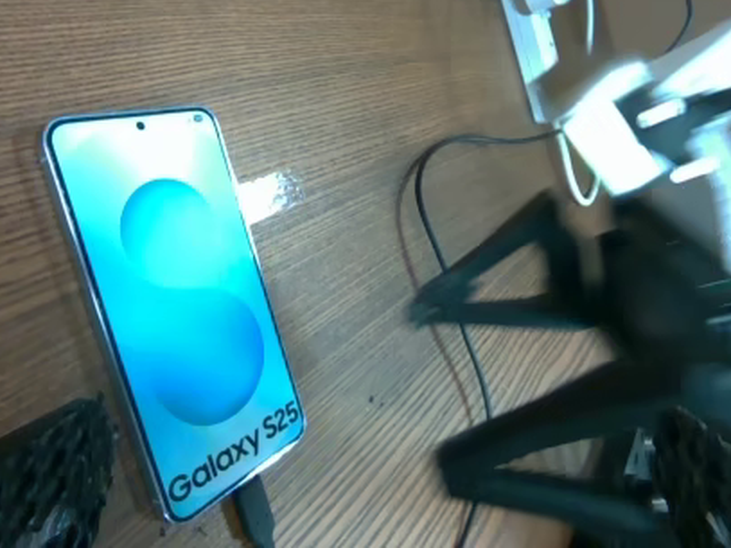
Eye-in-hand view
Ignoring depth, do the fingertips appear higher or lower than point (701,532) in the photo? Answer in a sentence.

In the photo, the fingertips appear higher than point (701,532).

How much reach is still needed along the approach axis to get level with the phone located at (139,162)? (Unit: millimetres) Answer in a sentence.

I'd say 129 mm.

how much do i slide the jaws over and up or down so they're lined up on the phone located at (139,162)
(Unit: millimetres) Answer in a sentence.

Translate 92 mm left and 0 mm up.

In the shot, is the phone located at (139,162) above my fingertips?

Yes.

